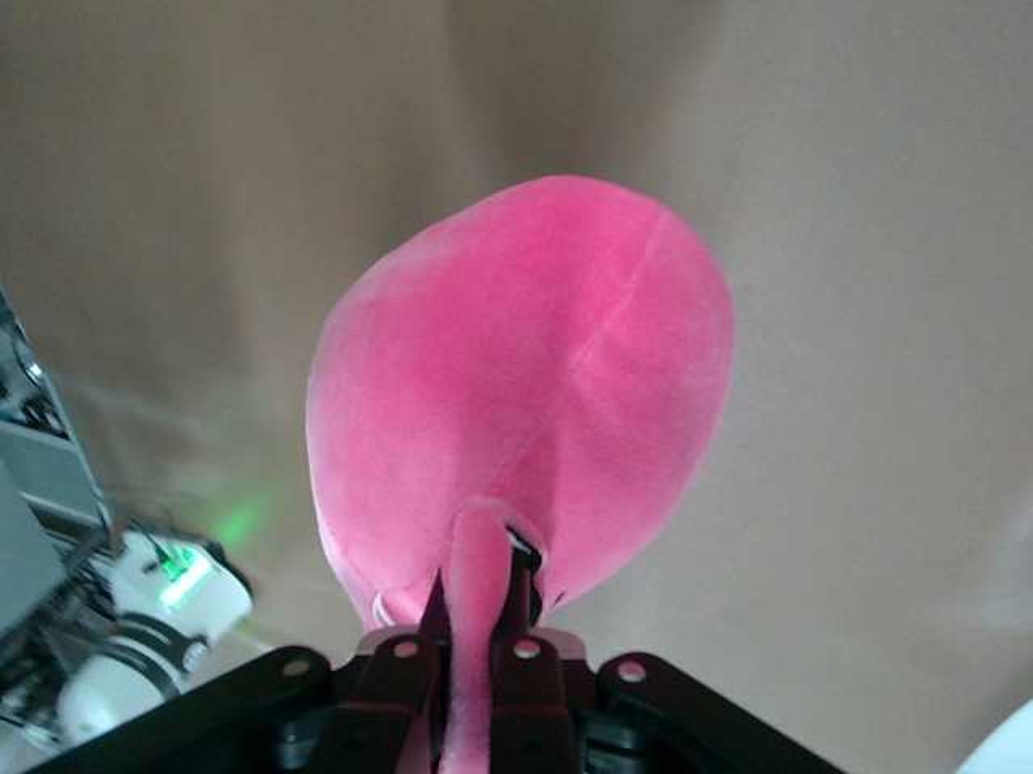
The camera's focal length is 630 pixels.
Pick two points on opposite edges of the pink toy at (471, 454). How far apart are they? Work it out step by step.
Physical size ≈ 15.0 cm
Edge pixels: (358, 611), (653, 202)
Size in pixels = sqrt((653 - 358)^2 + (611 - 202)^2) = 504 px
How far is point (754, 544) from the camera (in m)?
0.577
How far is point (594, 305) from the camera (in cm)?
17.6
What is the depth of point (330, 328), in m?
0.186
